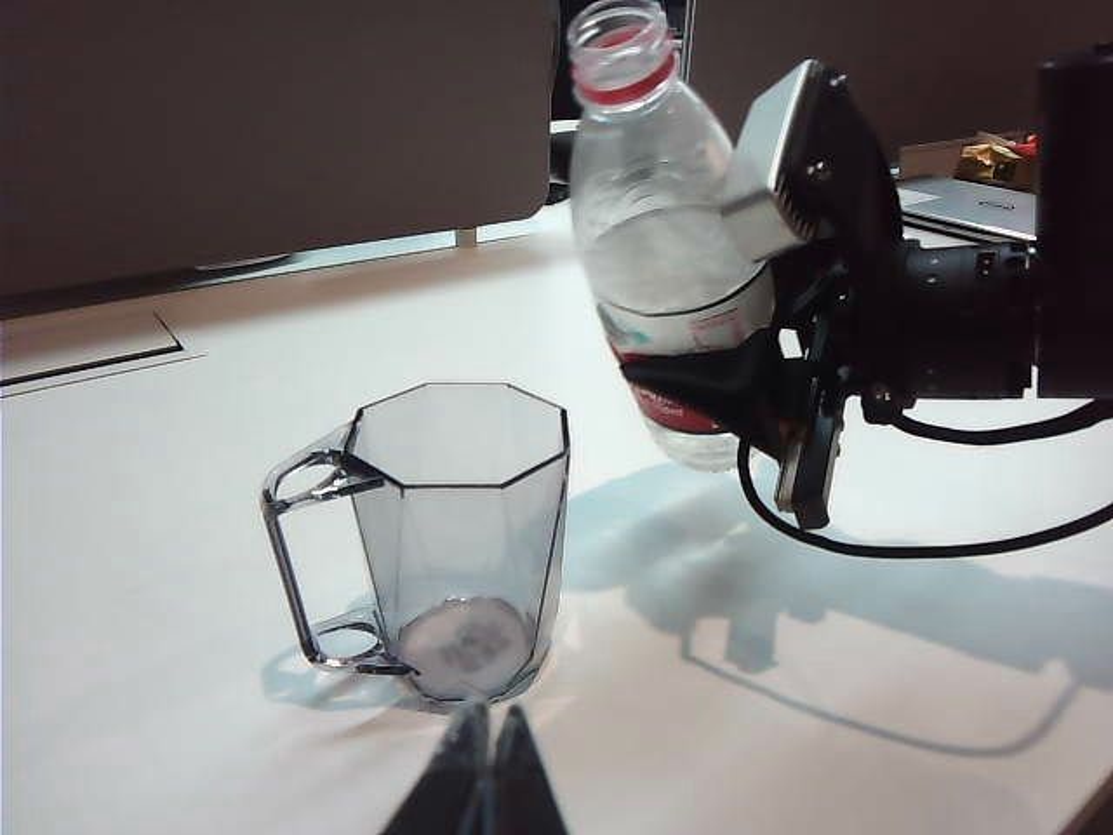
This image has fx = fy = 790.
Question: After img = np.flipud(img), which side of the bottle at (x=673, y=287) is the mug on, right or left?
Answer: left

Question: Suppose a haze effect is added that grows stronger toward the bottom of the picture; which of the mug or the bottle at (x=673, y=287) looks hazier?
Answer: the mug

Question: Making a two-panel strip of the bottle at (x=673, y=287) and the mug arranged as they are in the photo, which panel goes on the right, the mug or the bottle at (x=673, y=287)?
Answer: the bottle

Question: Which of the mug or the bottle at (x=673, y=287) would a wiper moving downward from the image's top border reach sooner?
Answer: the bottle

